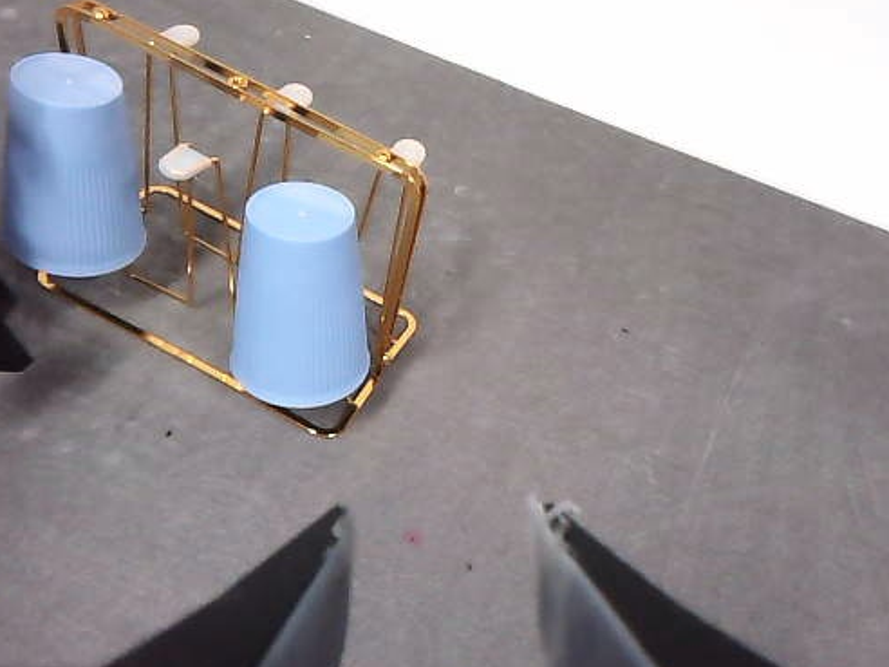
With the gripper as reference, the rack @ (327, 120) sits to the left.
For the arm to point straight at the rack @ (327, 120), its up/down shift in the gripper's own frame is 3.9 cm up.
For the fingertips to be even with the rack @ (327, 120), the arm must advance 32.4 cm.
